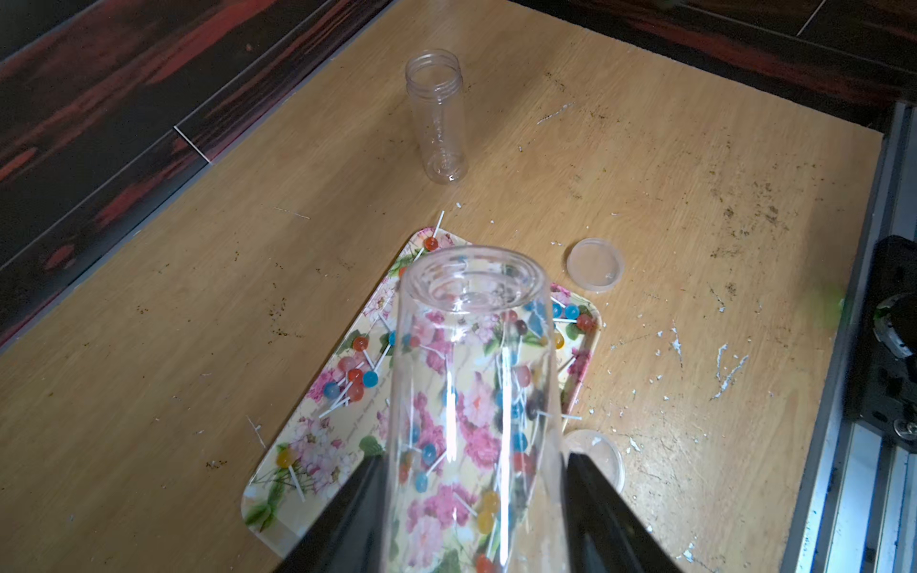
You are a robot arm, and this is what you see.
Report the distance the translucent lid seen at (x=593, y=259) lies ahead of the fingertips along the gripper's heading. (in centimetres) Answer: 25.7 centimetres
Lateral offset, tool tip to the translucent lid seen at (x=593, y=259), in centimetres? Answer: Right 13.2 centimetres
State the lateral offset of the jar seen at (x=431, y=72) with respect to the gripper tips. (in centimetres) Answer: Left 3.6 centimetres
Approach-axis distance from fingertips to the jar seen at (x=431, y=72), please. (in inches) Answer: 11.4 inches
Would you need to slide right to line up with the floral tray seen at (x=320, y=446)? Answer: Nope
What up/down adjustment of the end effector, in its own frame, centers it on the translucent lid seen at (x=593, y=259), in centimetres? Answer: Down 3.9 centimetres
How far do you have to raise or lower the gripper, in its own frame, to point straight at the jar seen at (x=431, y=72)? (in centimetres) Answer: Up 12.3 centimetres
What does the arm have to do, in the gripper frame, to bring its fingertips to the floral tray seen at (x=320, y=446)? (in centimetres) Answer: Left 13.1 centimetres / down 15.2 centimetres / forward 13.0 centimetres
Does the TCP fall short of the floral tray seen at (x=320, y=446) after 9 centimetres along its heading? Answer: Yep
